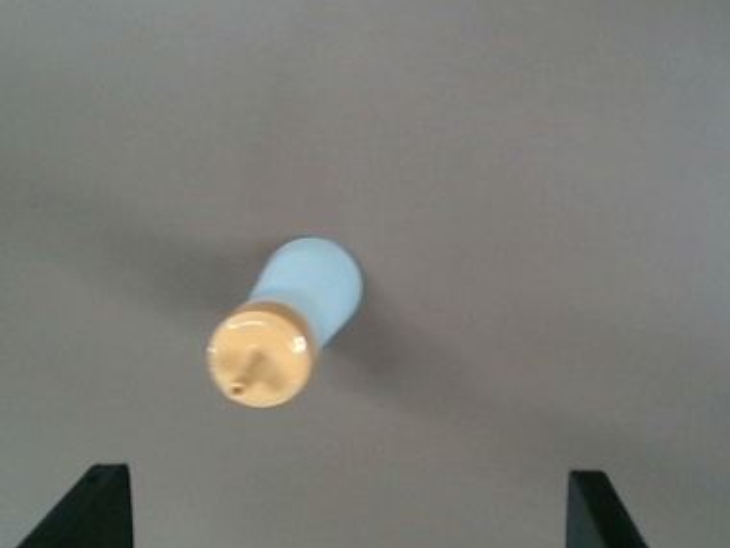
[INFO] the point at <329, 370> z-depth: 55 cm.
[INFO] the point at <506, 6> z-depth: 48 cm.
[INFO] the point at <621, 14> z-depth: 47 cm.
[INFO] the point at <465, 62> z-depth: 49 cm.
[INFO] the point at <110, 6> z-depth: 51 cm.
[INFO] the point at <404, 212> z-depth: 52 cm.
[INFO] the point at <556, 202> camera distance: 51 cm.
